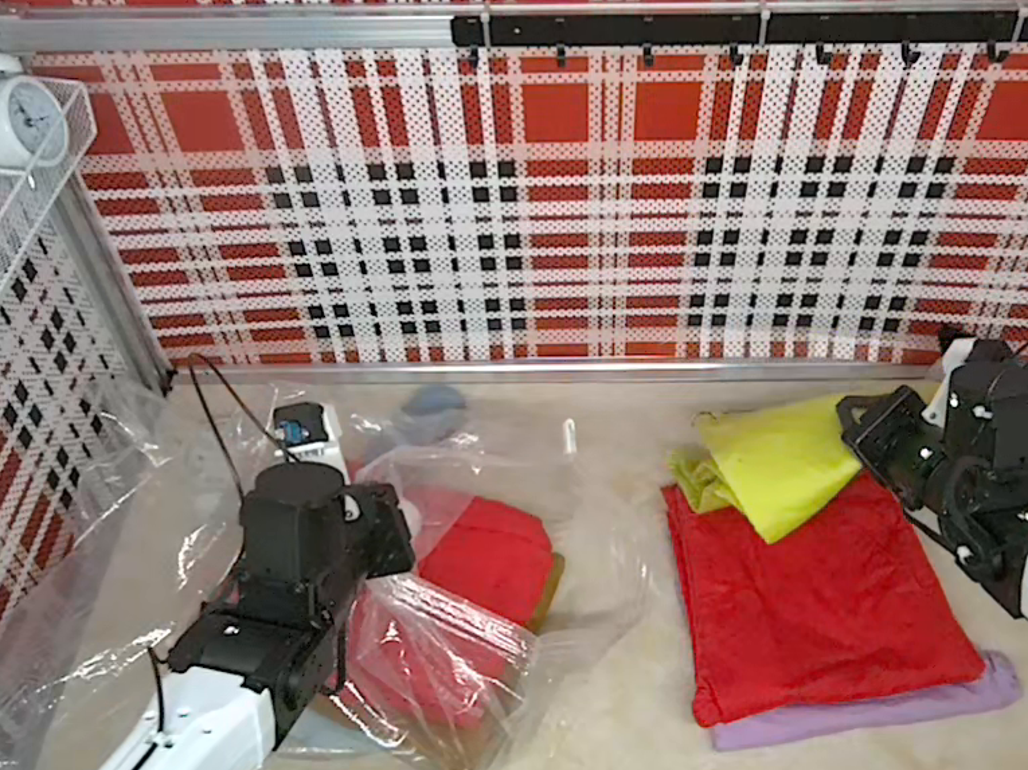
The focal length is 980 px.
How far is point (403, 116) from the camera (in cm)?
101.4
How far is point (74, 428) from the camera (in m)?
1.10
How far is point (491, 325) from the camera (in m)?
1.25
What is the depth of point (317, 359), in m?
1.29
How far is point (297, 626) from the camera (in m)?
0.62
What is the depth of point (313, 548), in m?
0.63
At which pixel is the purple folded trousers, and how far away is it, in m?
(767, 730), 0.909 m
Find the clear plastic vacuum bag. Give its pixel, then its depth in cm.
(530, 581), 97.2 cm
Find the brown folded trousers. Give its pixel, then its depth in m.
(464, 755), 0.831 m
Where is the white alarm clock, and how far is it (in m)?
(11, 118), 0.817 m
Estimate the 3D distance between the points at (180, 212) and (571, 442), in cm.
54.6
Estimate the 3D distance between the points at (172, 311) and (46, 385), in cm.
19.8
